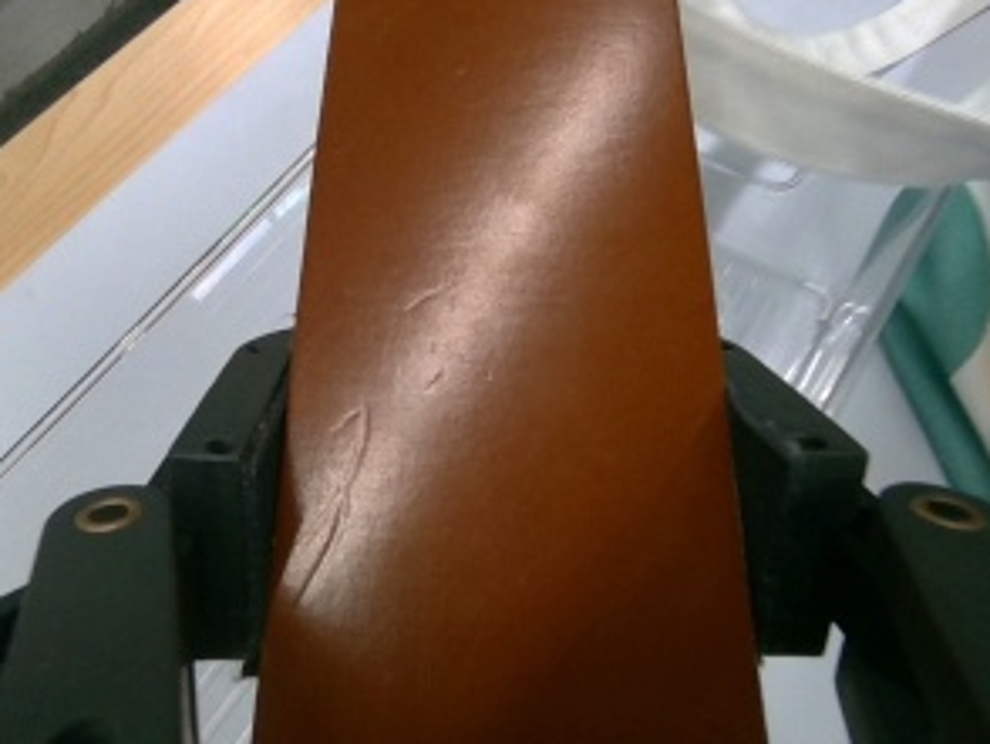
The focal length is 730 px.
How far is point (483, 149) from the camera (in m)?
0.093
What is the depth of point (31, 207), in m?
0.343
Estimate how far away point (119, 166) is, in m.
0.349
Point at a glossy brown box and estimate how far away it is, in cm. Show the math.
Position in the image: (520, 378)
Endpoints: (294, 340), (718, 340)
Apparent size = 718 - 294 = 424 px
Real size ~ 4.9 cm
Depth = focal length * real size / apparent size = 730 * 4.9 / 424 = 8.4 cm
